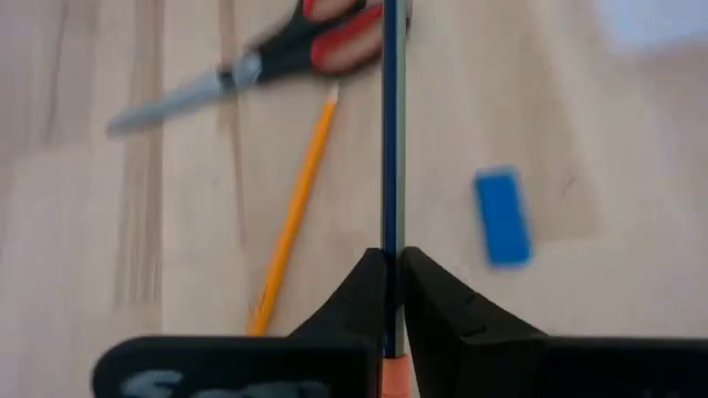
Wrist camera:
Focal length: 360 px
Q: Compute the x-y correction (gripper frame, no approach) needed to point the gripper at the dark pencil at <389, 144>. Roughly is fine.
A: 0 cm to the left, 4 cm up
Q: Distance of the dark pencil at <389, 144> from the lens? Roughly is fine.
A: 10 cm
